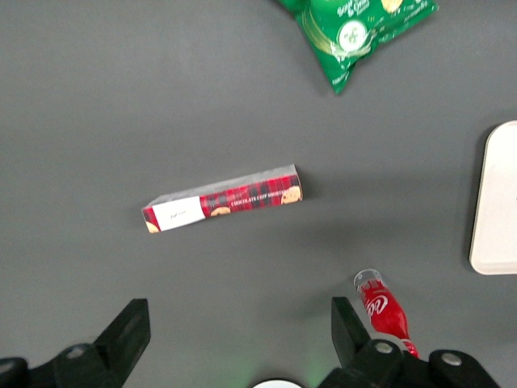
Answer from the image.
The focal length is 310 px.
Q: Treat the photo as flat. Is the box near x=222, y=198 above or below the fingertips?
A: Above.
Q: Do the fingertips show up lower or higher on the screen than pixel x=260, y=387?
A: Higher.
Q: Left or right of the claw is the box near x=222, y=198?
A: Left.
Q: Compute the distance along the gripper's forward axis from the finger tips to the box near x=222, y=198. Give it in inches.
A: About 11.3in.
